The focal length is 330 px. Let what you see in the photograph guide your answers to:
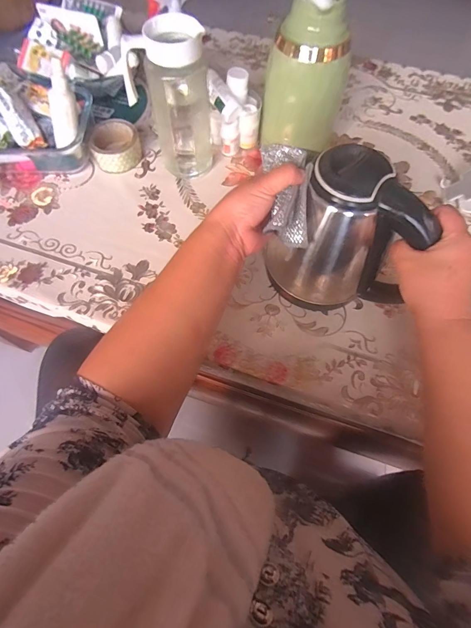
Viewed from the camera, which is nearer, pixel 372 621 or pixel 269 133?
pixel 372 621

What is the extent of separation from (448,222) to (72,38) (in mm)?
707

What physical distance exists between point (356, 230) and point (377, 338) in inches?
6.56

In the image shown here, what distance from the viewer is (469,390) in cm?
29.6

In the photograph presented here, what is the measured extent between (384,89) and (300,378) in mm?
661

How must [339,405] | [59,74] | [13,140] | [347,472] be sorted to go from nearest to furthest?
[339,405], [59,74], [13,140], [347,472]

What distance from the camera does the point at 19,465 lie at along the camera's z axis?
0.218 meters

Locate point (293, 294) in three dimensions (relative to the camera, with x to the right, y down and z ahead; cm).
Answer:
(8.4, -2.8, 47.9)

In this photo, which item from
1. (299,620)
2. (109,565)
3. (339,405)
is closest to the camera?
(109,565)

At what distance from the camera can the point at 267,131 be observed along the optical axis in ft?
1.971

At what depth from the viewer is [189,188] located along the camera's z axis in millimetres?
578

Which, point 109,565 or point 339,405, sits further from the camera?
point 339,405

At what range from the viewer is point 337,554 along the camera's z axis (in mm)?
261

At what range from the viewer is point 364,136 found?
0.646m

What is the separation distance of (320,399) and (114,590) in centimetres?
33.2

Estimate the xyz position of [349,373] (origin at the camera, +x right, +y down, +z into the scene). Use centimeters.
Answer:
(15.2, 7.9, 44.3)

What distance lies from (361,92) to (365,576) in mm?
821

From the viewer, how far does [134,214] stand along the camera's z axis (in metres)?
0.550

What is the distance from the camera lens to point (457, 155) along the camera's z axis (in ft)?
2.047

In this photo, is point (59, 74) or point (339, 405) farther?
point (59, 74)

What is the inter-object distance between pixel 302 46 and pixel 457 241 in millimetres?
378

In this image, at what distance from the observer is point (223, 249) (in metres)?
0.347

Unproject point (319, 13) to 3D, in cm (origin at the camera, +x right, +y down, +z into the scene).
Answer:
(11.2, -40.1, 44.6)
